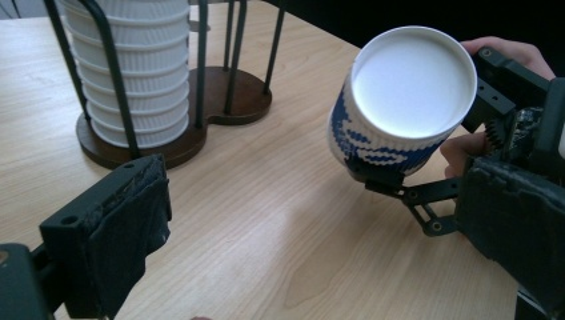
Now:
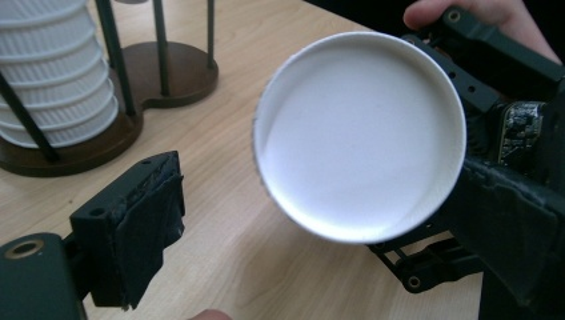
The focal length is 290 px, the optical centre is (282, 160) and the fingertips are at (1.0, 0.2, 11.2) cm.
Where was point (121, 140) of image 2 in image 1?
[191, 148]
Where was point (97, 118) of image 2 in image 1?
[174, 127]
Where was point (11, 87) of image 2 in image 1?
[126, 95]
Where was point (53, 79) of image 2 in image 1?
[153, 92]
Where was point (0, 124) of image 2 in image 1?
[102, 124]
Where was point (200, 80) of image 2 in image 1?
[256, 104]
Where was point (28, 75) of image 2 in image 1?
[137, 87]
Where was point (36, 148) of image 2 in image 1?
[126, 147]
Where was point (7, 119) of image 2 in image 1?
[109, 121]
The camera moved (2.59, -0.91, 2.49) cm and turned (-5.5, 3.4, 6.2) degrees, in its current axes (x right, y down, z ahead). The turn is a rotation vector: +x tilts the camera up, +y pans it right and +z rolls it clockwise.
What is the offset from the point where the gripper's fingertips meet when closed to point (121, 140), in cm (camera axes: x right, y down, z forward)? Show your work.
In image 1: (191, 148)
Lens distortion: small
Corrected for the turn = (191, 148) rotated by (5.5, -3.4, -6.2) degrees = (169, 131)
Disparity in x = 169 − 121 = 48 px
Pixels from centre = 169 − 282 = -113 px
Depth = (focal length × move right − pixels from centre × move ahead) ÷ disparity = (290 × 2.59 − (-113) × 2.49) ÷ 48 = (751.1 − (-281.37)) ÷ 48 = 1032.47 ÷ 48 = 21.5 cm
Right of the camera = (x − centre x) × depth ÷ focal length = (121 − 282) × 21.5 ÷ 290 = -11.9 cm
Down from the camera = (y − centre y) × depth ÷ focal length = (140 − 160) × 21.5 ÷ 290 = -1.5 cm
Offset = (right, down, depth) − fingertips = (-11.9, -1.5, 21.5) − (1.0, 0.2, 11.2) = (-12.9, -1.7, 10.3) cm
Between the fingers? no
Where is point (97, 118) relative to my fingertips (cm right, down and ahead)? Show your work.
In image 1: (174, 127)
Lens distortion: small
Corrected for the turn = (174, 127) rotated by (5.5, -3.4, -6.2) degrees = (148, 111)
Disparity in x = 148 − 97 = 51 px
Pixels from centre = 148 − 282 = -134 px
Depth = (focal length × move right − pixels from centre × move ahead) ÷ disparity = (290 × 2.59 − (-134) × 2.49) ÷ 51 = (751.1 − (-333.66)) ÷ 51 = 1084.76 ÷ 51 = 21.3 cm
Right of the camera = (x − centre x) × depth ÷ focal length = (97 − 282) × 21.3 ÷ 290 = -13.6 cm
Down from the camera = (y − centre y) × depth ÷ focal length = (118 − 160) × 21.3 ÷ 290 = -3.1 cm
Offset = (right, down, depth) − fingertips = (-13.6, -3.1, 21.3) − (1.0, 0.2, 11.2) = (-14.6, -3.3, 10.1) cm
Between the fingers? no
